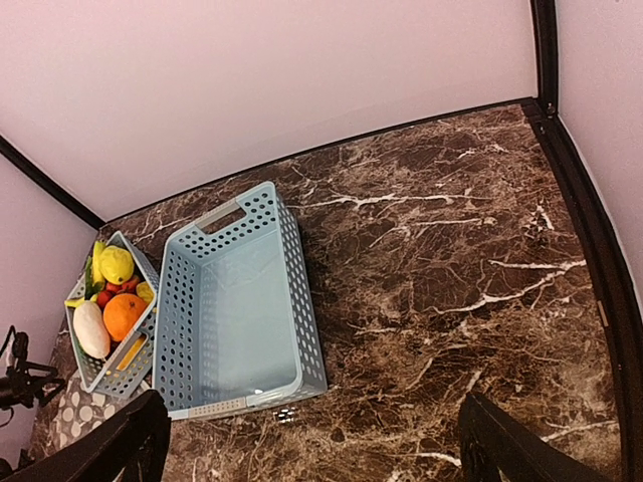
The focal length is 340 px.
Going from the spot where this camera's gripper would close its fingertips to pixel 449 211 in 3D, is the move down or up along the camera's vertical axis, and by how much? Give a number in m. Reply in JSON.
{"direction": "up", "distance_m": 0.091}

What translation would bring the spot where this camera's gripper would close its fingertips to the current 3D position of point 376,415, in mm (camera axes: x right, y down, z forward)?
(67, 130, 232)

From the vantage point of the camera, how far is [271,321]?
448 millimetres

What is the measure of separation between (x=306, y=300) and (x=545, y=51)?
509 mm

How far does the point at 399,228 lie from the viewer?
441 mm

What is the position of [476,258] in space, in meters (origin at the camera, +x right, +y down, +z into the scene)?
(0.191, 0.019, 0.368)

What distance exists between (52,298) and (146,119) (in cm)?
57.9

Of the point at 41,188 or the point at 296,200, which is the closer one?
the point at 296,200

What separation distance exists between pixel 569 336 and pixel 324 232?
0.348 m

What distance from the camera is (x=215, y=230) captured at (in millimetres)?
609

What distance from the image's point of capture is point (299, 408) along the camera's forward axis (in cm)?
36.6

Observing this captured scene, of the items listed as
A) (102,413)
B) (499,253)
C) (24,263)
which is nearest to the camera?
(499,253)

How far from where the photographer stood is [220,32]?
1.508ft

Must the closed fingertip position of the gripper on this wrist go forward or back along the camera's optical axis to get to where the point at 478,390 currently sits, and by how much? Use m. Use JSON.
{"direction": "forward", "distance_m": 0.199}

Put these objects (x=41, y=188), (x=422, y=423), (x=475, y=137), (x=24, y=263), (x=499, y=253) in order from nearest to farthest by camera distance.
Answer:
(x=422, y=423), (x=499, y=253), (x=475, y=137), (x=24, y=263), (x=41, y=188)

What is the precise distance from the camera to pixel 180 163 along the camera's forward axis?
2.329 feet

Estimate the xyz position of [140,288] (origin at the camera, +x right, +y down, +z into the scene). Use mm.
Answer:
(-296, 80, 539)

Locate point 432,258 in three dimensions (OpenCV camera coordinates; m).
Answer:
(0.144, 0.020, 0.396)

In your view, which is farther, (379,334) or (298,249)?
(298,249)

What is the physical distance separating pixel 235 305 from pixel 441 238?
0.301 metres

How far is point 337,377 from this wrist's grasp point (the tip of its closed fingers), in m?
0.294

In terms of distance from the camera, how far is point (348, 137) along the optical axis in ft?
1.992

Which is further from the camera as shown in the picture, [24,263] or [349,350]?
[24,263]

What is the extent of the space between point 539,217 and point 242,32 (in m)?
0.493

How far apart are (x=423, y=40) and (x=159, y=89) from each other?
0.466m

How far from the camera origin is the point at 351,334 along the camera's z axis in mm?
390

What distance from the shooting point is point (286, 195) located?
1.901ft
